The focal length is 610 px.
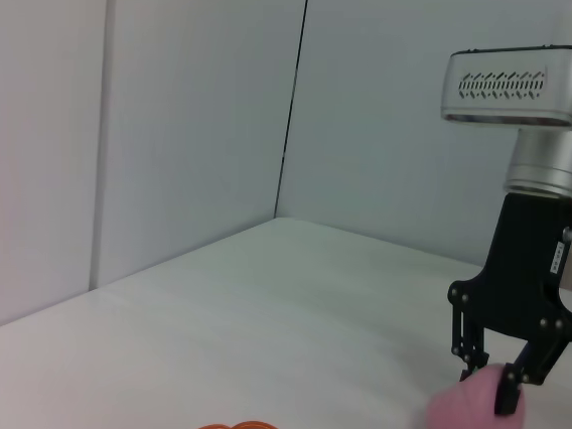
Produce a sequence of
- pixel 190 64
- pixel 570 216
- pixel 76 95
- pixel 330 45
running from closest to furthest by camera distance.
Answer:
pixel 570 216, pixel 76 95, pixel 190 64, pixel 330 45

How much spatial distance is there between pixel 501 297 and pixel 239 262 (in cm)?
40.9

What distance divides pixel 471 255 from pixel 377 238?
5.66 inches

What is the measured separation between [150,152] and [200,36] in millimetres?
146

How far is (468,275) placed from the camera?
848 mm

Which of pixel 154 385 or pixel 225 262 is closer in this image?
pixel 154 385

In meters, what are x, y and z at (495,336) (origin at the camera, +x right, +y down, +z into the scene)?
(0.225, 0.131, 0.663)

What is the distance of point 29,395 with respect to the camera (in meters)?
0.444

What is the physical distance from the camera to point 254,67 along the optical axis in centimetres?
82.0

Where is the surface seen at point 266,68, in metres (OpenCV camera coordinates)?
(-0.027, -0.204, 0.856)

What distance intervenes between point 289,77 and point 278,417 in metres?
0.598

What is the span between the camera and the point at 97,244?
0.610 meters

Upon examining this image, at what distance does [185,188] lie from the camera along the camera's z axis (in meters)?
0.733

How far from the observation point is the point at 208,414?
1.487ft

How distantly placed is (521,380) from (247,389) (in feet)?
0.676

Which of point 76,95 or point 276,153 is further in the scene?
point 276,153

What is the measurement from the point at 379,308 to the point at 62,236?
1.128 feet

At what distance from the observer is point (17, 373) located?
46.8 cm

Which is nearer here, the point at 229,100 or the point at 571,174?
the point at 571,174

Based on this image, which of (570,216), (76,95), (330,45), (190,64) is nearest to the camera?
(570,216)

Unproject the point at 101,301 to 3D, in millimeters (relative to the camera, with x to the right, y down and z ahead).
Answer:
(-180, 85, 603)

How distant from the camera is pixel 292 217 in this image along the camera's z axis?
39.92 inches

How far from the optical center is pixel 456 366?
58.3cm
